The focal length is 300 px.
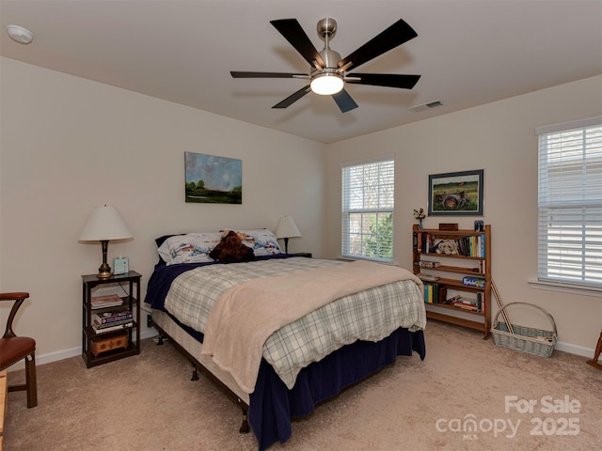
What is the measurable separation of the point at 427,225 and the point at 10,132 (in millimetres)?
4459

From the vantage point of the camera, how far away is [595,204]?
2.79 meters

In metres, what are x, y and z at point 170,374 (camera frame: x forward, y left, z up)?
(2.49, 1.09, -1.25)

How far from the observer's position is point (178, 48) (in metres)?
2.35

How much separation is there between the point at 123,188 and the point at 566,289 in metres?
4.59

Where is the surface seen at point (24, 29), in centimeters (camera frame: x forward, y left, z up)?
(212, 196, 139)

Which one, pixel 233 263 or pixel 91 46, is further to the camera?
pixel 233 263

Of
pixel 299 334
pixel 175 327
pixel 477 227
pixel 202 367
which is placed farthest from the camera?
pixel 477 227

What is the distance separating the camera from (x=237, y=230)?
3.91m

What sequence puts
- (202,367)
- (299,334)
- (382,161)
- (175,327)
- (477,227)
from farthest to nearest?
(382,161) > (477,227) > (175,327) > (202,367) > (299,334)

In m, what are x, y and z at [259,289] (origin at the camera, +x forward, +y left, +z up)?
(1.86, 0.26, -0.40)

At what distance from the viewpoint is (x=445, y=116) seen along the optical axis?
378cm

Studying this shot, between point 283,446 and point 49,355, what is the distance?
241 centimetres

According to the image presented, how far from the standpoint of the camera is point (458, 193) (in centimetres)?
368

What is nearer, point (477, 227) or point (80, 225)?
point (80, 225)

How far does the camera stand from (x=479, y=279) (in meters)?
3.45

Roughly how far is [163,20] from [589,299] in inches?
170

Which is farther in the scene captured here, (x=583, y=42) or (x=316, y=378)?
(x=583, y=42)

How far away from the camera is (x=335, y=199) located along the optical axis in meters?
5.20

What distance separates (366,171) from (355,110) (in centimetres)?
129

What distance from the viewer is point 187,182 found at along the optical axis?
11.7 ft

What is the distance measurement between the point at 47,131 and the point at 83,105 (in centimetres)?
40

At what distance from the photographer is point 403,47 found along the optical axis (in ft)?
7.63
